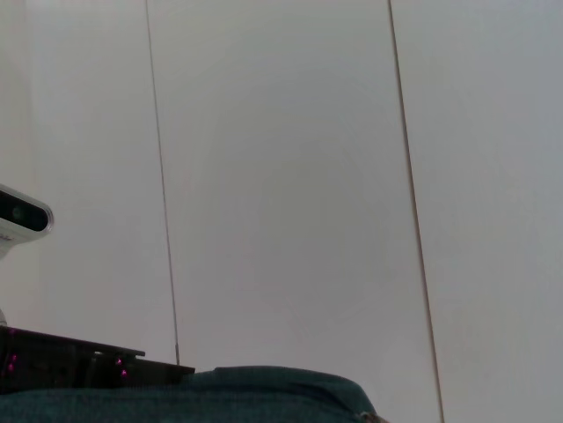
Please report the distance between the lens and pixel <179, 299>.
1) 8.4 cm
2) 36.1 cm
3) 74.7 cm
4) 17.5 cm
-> 3
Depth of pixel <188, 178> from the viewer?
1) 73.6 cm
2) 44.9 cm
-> 1
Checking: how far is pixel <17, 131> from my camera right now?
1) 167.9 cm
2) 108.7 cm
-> 2
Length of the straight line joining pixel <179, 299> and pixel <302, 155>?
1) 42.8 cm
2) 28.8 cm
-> 2
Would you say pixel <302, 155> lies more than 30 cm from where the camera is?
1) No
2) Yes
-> 2
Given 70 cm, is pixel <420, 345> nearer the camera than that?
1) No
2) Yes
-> 2
